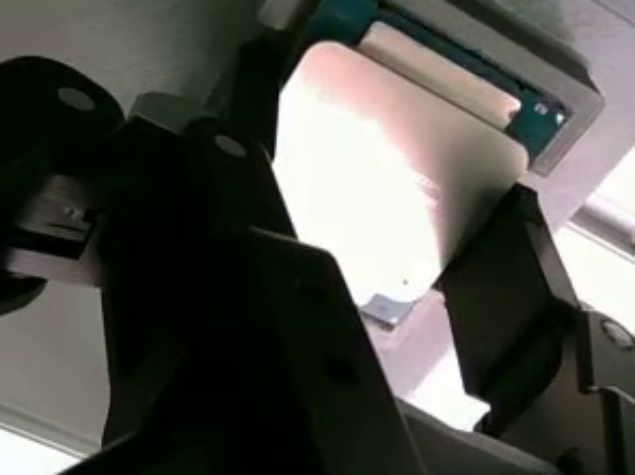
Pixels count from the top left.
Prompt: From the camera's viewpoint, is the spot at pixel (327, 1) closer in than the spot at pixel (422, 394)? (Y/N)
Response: Y

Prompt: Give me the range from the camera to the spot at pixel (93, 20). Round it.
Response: I'd say 0.15 meters.

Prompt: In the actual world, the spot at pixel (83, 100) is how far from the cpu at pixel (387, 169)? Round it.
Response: Just about 0.05 meters.

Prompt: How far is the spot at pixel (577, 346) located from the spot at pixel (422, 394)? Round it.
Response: Best guess: 0.09 meters.

